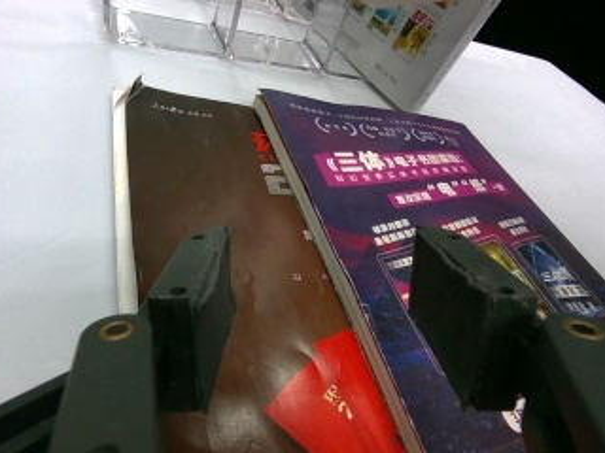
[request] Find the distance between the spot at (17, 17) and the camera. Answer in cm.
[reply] 23.7 centimeters
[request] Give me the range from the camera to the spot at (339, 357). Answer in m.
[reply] 0.154 meters
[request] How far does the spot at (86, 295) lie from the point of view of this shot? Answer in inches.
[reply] 5.5 inches
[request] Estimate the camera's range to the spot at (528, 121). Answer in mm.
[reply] 423 millimeters
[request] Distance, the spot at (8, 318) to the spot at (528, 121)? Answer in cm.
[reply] 45.9 centimeters
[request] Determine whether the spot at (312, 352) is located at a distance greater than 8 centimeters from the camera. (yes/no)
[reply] Yes
